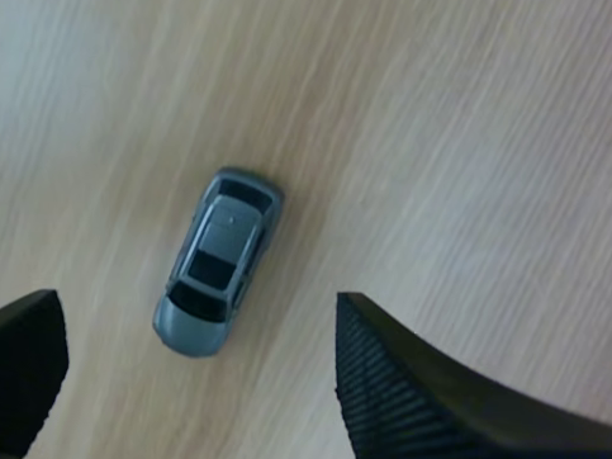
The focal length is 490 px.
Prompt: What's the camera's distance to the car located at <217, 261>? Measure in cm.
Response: 15.7 centimetres

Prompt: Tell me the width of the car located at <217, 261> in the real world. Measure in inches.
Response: 1.0 inches

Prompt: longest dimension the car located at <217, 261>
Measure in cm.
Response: 6.6 centimetres

